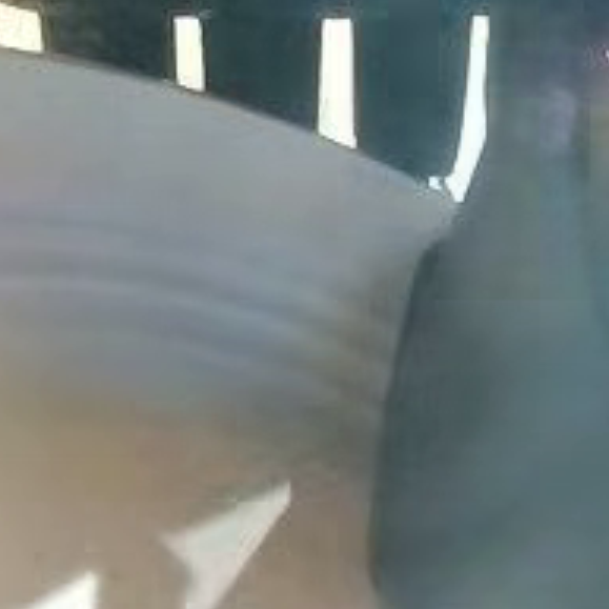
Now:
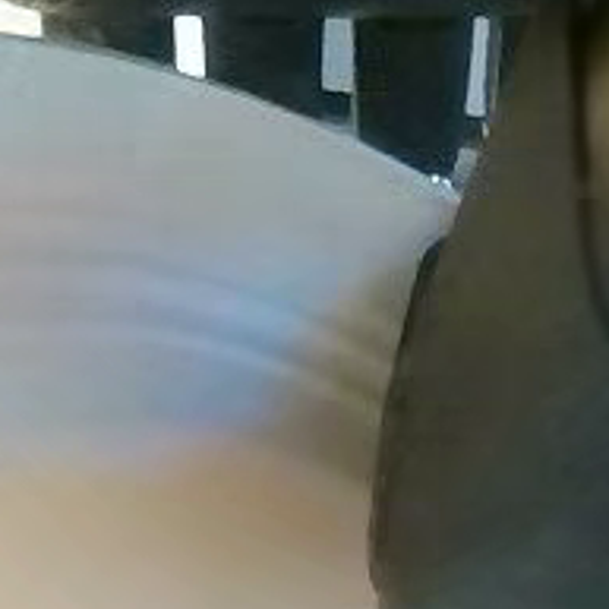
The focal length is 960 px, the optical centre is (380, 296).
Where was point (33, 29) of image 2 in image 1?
on the gripper
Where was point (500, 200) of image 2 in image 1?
on the gripper
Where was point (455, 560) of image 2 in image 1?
on the gripper
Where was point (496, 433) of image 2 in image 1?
on the gripper
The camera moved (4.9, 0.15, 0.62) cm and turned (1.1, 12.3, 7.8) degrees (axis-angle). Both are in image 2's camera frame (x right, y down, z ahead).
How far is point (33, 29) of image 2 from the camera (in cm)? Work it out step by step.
Match in image 1: it moves with the camera, so can't triangulate
Depth ≈ 8.4 cm
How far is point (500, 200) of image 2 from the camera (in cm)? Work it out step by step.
Match in image 1: it moves with the camera, so can't triangulate
Depth ≈ 6.0 cm
